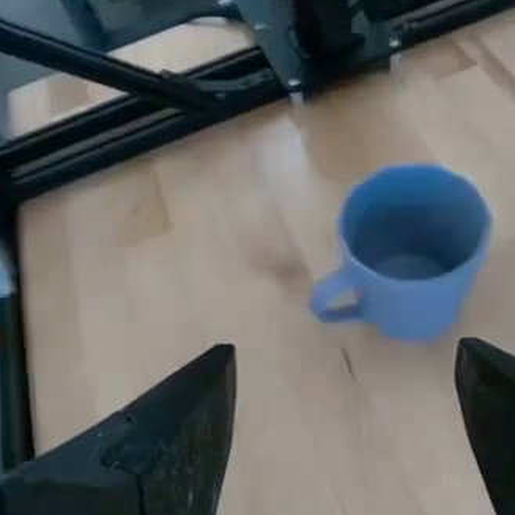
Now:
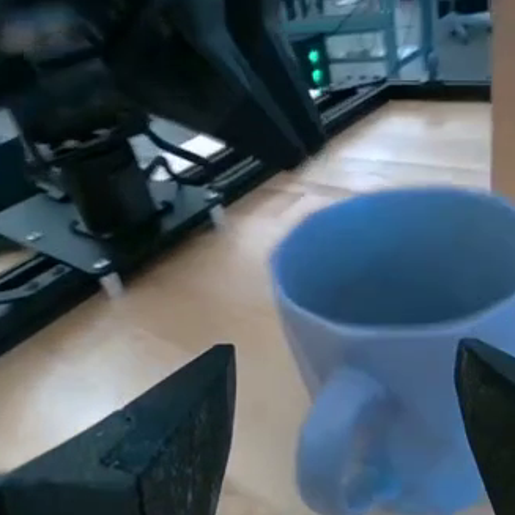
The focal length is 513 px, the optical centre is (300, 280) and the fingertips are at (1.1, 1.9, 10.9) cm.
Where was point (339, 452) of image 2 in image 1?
[326, 298]
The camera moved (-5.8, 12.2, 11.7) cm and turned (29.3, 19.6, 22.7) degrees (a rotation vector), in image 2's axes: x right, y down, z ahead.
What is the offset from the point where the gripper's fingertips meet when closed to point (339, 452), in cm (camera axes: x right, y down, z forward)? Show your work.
Same point in image 1: (326, 298)
Lens distortion: small
Corrected for the turn = (326, 298) rotated by (-29.3, -19.6, -22.7) degrees = (203, 619)
Shift in y = 619 - 452 = 167 px
Pixels from centre = 619 - 280 = 339 px
Depth = (focal length * move down - pixels from centre * move ahead) / shift = (513 * 12.2 - 339 * 11.7) / 167 = (6258.6 - 3966.3) / 167 = 2292.3 / 167 = 13.7 cm
Right of the camera = (x - centre x) * depth / focal length = (339 - 300) * 13.7 / 513 = 1.0 cm
Down from the camera = (y - centre y) * depth / focal length = (452 - 280) * 13.7 / 513 = 4.6 cm
From the fingertips = (right, down, depth) - fingertips = (1.0, 4.6, 13.7) - (1.1, 1.9, 10.9) = (-0.1, 2.7, 2.8) cm
Between the fingers? no
